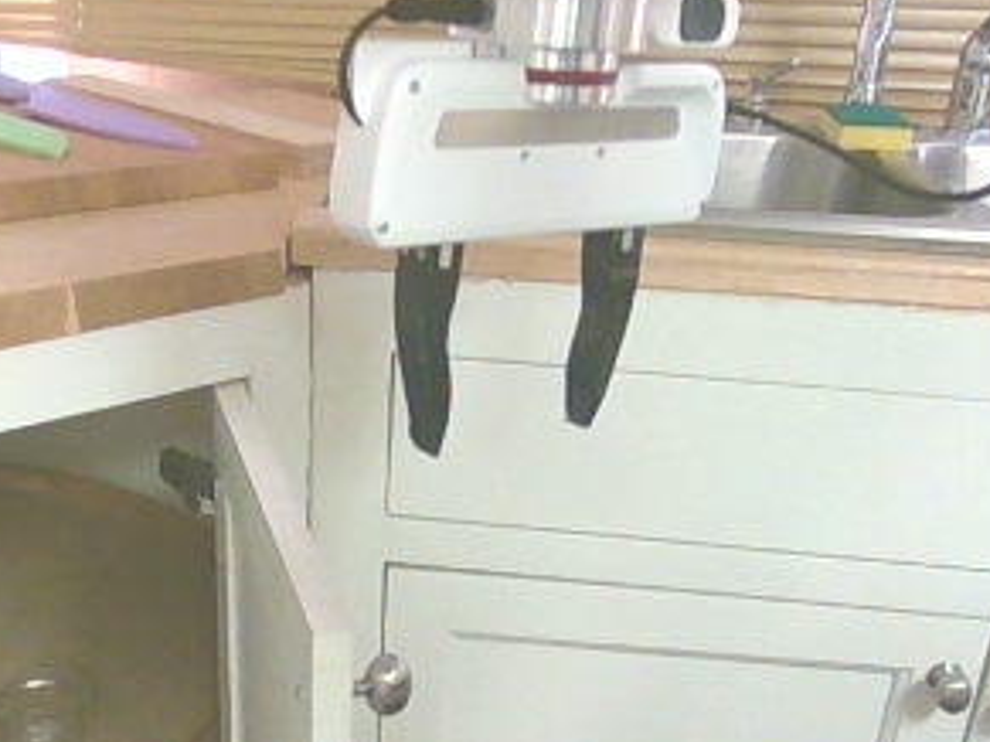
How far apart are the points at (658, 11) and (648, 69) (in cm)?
2.9
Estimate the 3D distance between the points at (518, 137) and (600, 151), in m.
0.047
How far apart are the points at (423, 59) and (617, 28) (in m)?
0.081
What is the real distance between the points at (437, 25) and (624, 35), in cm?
7.6
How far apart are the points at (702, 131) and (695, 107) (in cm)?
1.2
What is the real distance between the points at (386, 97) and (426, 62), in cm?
2.2
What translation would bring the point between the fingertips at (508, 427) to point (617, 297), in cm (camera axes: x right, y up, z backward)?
5.1, 6.1, 0.8
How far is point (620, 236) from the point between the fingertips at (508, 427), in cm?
10.2
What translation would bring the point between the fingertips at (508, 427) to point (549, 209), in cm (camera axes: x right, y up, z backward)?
1.0, 9.0, 6.0
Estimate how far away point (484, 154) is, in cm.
55.2
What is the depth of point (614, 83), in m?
0.563
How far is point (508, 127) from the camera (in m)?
0.556
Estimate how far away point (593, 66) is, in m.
0.550
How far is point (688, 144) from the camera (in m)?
0.611
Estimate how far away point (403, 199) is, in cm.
53.8
